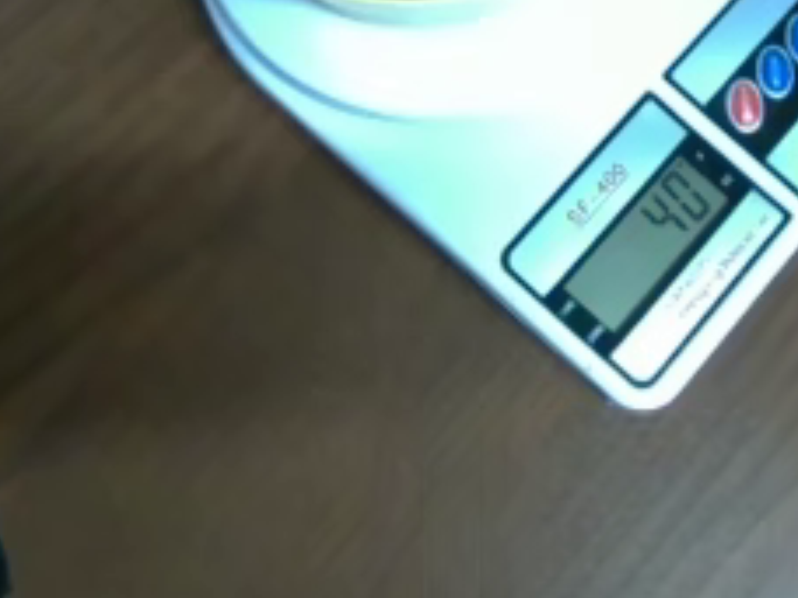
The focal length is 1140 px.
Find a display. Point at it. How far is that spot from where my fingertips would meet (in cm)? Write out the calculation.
Where the fingertips would meet: pixel (532, 546), depth ≈ 9.5 cm
Display: pixel (649, 243), depth ≈ 32.3 cm
Ahead = object depth - fingertip depth = 32.3 - 9.5 = 22.8 cm
Right of the fingertips ≈ 3.1 cm
Down from the fingertips ≈ -0.6 cm
Straight-line distance = sqrt(ahead^2 + right^2 + down^2) = sqrt(22.8^2 + 3.1^2 + (-0.6)^2) = 23.0 cm
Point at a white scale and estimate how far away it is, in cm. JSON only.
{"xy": [617, 138], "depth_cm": 32.9}
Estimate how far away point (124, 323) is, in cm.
33.1
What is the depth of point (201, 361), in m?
0.328
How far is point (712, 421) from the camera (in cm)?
32.4
